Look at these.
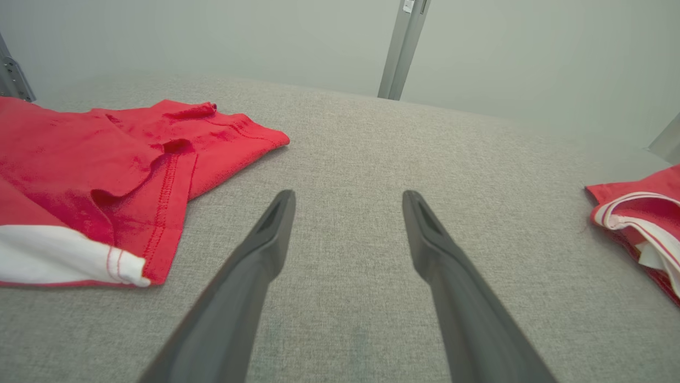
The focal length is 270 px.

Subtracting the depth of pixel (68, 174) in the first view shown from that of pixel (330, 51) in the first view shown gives fifty centimetres.
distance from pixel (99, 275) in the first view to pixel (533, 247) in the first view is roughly thirty centimetres
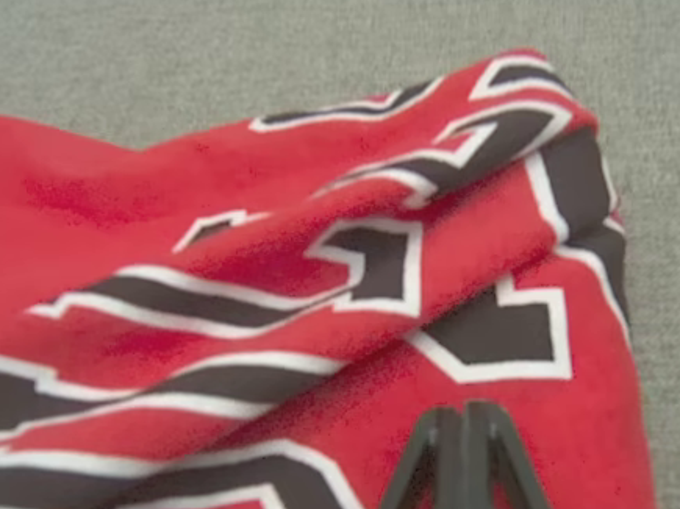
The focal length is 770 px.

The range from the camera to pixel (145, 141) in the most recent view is twenty centimetres.
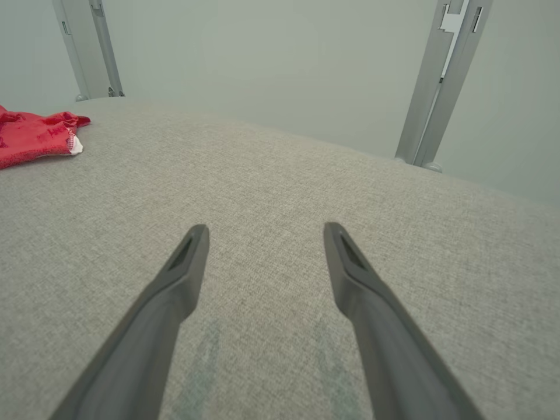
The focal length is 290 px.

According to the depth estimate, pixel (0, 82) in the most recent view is seventy-five centimetres from the camera.
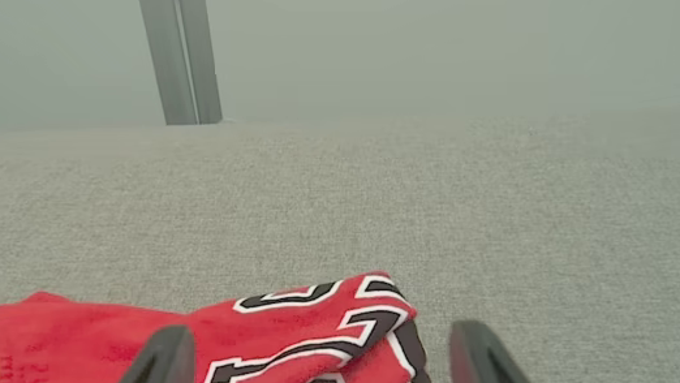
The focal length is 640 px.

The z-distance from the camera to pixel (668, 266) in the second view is fifteen centimetres.
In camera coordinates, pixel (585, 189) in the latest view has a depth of thirty-six centimetres.
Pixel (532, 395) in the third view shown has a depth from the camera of eleven centimetres.
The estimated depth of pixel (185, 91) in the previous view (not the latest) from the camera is eighty-four centimetres.
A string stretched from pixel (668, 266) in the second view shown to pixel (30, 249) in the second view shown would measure twelve centimetres.
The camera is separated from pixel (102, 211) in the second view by sixteen centimetres.
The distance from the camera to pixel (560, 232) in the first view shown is twenty-four centimetres.
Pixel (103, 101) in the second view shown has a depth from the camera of twenty-two centimetres.
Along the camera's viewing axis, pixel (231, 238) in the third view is eighteen centimetres out.
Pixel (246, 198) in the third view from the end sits fifteen centimetres from the camera.
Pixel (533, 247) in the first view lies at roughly twenty-two centimetres from the camera.
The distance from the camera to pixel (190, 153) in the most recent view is forty-two centimetres.
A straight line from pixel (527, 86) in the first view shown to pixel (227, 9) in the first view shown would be eighty-four centimetres long.
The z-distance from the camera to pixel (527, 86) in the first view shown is seventy-six centimetres.
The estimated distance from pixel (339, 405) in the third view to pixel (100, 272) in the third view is fourteen centimetres.
